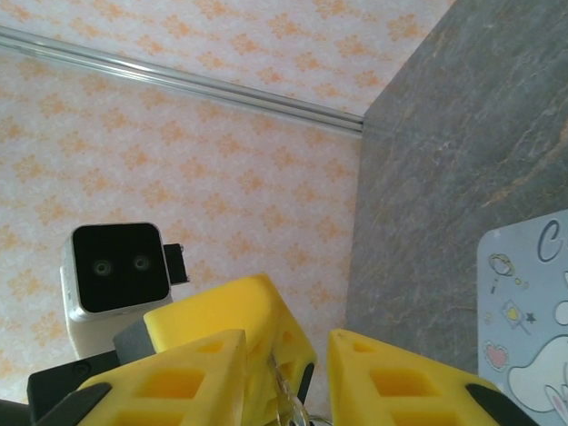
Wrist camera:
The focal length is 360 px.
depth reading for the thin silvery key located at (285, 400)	11.3cm.
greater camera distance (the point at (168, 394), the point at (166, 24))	The point at (166, 24).
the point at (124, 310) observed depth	16.6cm.
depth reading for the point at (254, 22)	60.7cm.
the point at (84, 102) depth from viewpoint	74.5cm.
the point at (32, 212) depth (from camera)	67.9cm.
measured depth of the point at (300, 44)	64.2cm.
